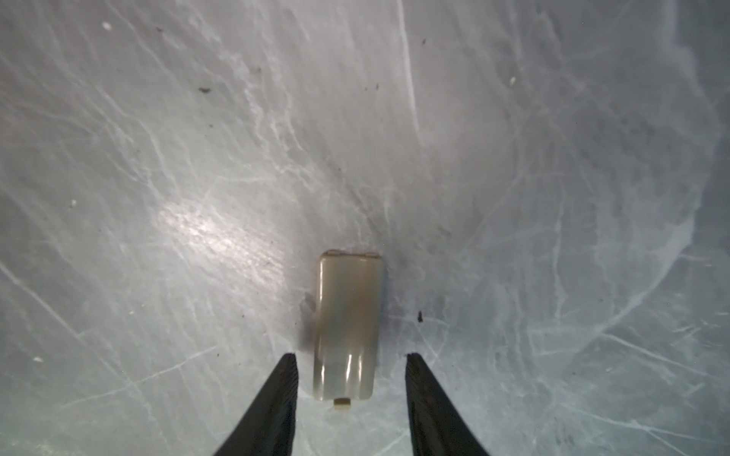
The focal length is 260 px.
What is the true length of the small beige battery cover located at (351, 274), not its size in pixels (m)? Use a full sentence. Judging from the image, the small beige battery cover located at (351, 274) is about 0.057 m long.
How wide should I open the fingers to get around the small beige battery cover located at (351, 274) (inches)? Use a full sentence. From the image, the width of the small beige battery cover located at (351, 274) is estimated at 0.9 in.
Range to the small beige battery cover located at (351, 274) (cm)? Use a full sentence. From where the picture was taken, the small beige battery cover located at (351, 274) is about 9.3 cm away.
